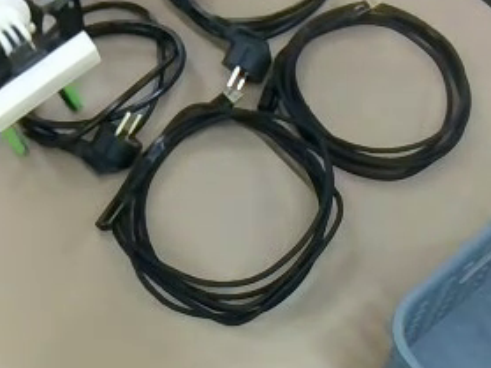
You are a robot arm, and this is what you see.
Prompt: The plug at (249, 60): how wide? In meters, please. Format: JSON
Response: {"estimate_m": 0.035}

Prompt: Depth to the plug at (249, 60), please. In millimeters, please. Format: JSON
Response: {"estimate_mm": 485}

